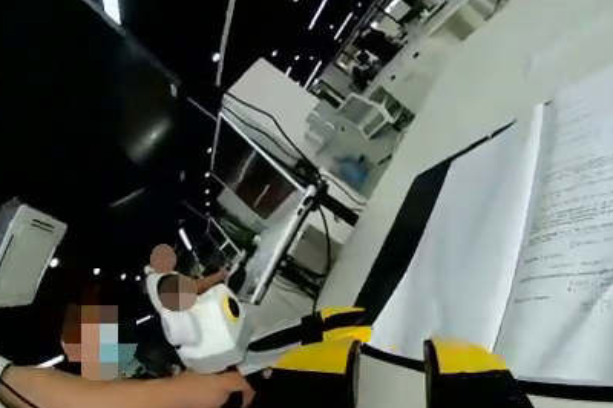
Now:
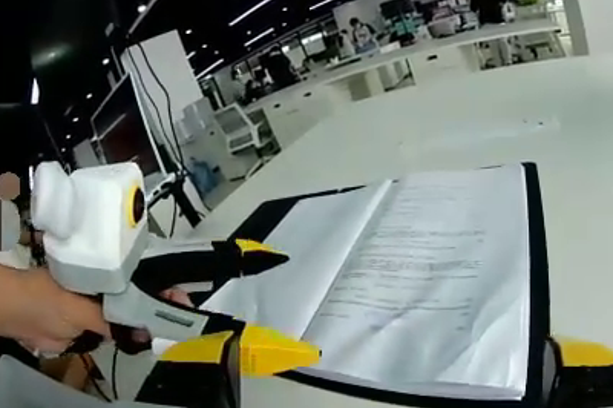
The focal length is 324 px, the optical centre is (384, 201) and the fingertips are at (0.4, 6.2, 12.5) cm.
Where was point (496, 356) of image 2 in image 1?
out of view
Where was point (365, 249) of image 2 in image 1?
[546, 200]
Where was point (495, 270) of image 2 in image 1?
out of view
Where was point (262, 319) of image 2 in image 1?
[447, 324]
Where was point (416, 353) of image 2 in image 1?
out of view
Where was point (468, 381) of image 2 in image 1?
out of view
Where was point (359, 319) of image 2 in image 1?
[564, 298]
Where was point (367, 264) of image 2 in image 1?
[554, 220]
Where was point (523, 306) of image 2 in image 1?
out of view
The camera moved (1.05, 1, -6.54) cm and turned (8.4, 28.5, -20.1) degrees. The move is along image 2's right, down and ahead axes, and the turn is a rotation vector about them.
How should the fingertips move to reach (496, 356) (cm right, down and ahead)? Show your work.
Match in image 1: out of view, so can't triangulate
Depth by eye ~ 18.0 cm
Right of the camera ~ 7.1 cm
Down from the camera ~ 9.8 cm
Offset = (right, down, depth) - fingertips = (7.1, 9.8, 18.0) - (0.4, 6.2, 12.5) = (6.7, 3.6, 5.5) cm
Would the fingertips close on that exact spot? no
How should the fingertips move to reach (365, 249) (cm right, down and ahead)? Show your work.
Match in image 1: (546, 200)
Lens distortion: too large to triangulate
Depth by eye ~ 34.4 cm
Right of the camera = (x - centre x) * depth / focal length = (365 - 384) * 34.4 / 324 = -2.0 cm
Down from the camera = (y - centre y) * depth / focal length = (249 - 201) * 34.4 / 324 = 5.1 cm
Offset = (right, down, depth) - fingertips = (-2.0, 5.1, 34.4) - (0.4, 6.2, 12.5) = (-2.4, -1.1, 21.9) cm
Would the fingertips close on that exact spot? no
